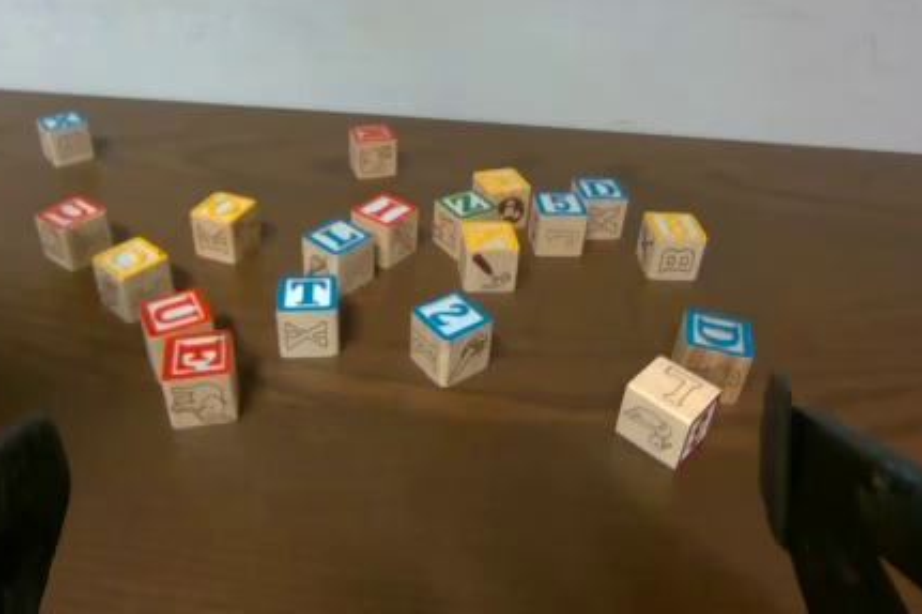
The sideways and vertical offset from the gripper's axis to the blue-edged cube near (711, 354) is 14cm to the right and 12cm down.
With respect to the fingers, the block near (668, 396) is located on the right.
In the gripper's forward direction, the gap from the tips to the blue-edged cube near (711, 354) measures 20cm.
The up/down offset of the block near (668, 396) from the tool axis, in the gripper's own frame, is 12cm down.
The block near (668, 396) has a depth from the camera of 30cm.
